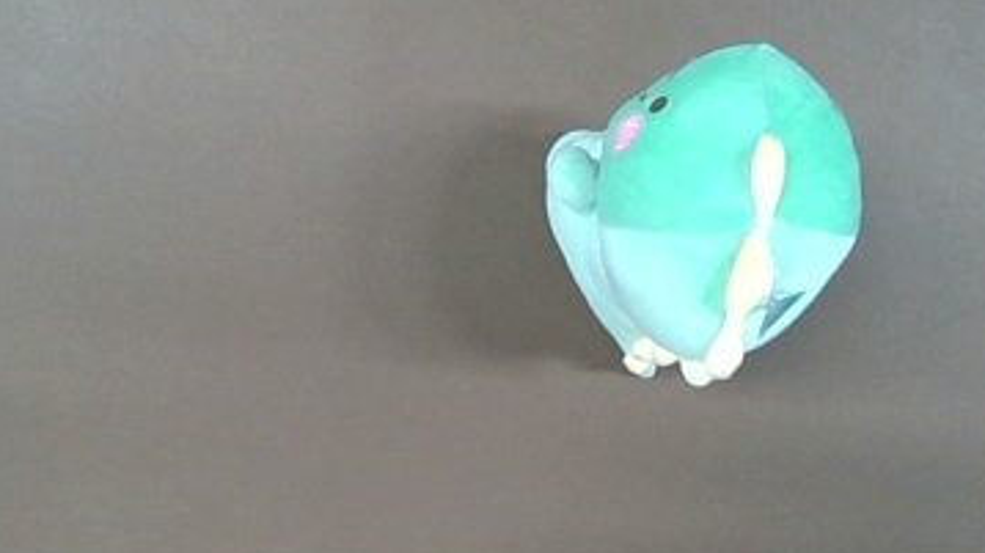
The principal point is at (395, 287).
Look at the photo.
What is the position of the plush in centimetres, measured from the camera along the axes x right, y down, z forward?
(11.8, -3.0, 40.0)

